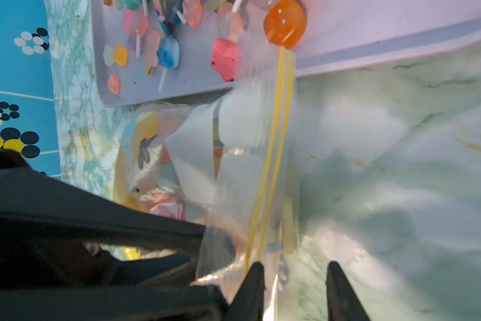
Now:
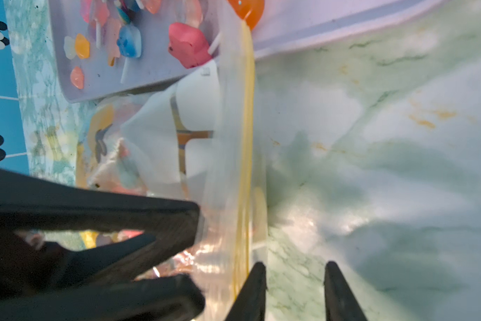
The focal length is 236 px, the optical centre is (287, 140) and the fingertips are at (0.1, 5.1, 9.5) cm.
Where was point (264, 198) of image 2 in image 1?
[296, 211]
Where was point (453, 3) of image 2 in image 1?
out of view
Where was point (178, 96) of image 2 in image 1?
[221, 112]
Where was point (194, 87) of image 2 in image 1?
[238, 105]
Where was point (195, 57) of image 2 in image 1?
[235, 72]
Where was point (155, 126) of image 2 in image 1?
[196, 139]
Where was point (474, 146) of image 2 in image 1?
out of view
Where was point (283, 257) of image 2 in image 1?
[315, 270]
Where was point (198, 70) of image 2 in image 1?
[241, 88]
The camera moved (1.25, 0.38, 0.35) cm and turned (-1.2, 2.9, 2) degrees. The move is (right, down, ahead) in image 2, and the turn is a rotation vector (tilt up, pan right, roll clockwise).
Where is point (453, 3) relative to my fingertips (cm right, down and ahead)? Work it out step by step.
Same point in image 1: out of view, so can't triangulate
Depth by eye ≈ 7.5 cm
Right of the camera ≈ 5.3 cm
Down from the camera ≈ -4.1 cm
Offset = (right, down, depth) − fingertips = (5.3, -4.1, 7.5) − (0.1, 5.1, 9.5) = (5.2, -9.2, -2.0) cm
If I closed now, would that point be between the fingertips? no
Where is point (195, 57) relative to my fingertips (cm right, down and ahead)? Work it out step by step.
Same point in image 1: (235, 72)
Lens distortion: small
Without the rotation = (235, 72) rotated by (1.2, -2.9, -2) degrees = (219, 68)
Shift in x = 219 − 195 = 24 px
Pixels from centre = 219 − 287 = -68 px
Depth = (focal length × move right − pixels from centre × move ahead) ÷ shift = (236 × 1.25 − (-68) × 0.35) ÷ 24 = (295 − (-23.8)) ÷ 24 = 318.8 ÷ 24 = 13.3 cm
Right of the camera ≈ -5.2 cm
Down from the camera ≈ -4.4 cm
Offset = (right, down, depth) − fingertips = (-5.2, -4.4, 13.3) − (0.1, 5.1, 9.5) = (-5.3, -9.5, 3.8) cm
If I closed now, would that point be between the fingertips? no
